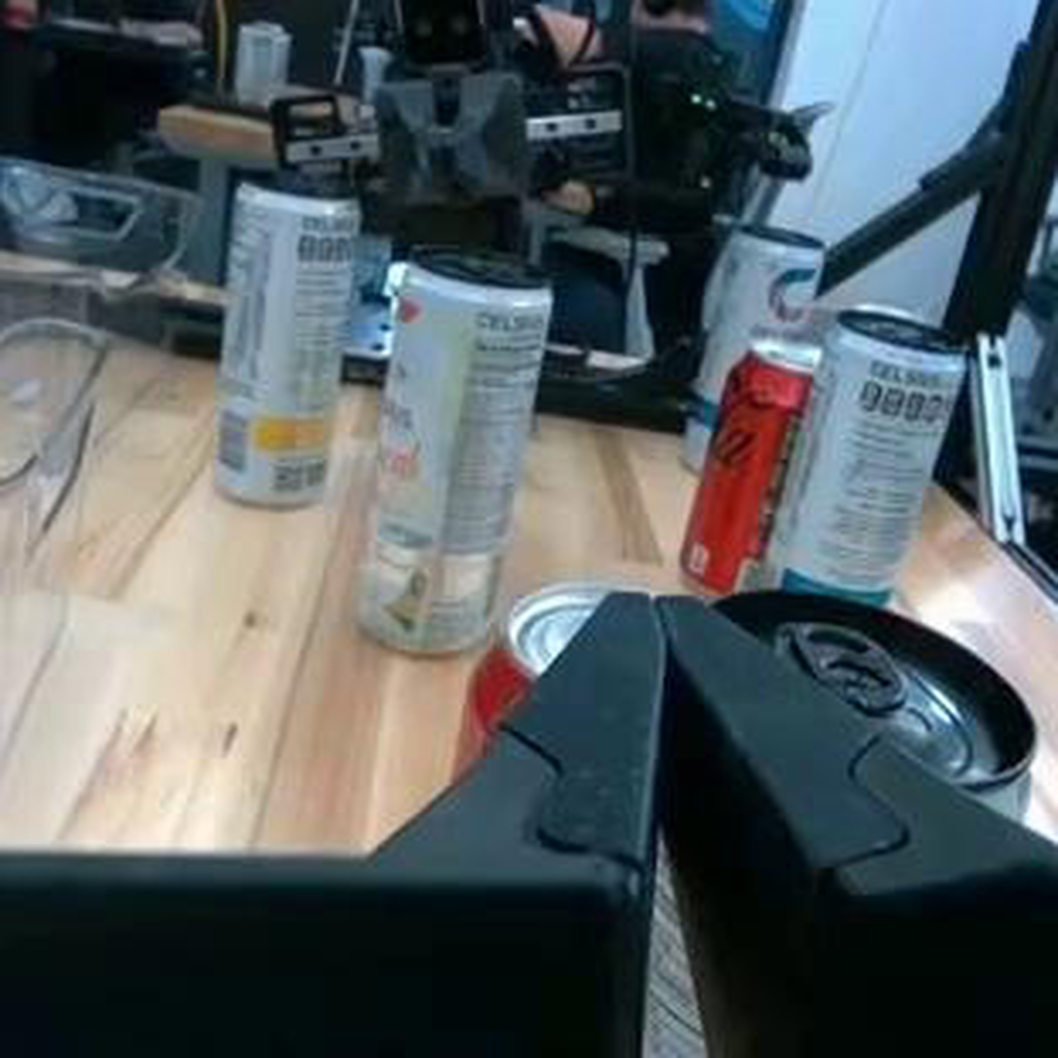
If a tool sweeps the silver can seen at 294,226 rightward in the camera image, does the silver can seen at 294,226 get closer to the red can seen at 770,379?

yes

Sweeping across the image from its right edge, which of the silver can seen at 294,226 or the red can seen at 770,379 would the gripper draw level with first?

the red can

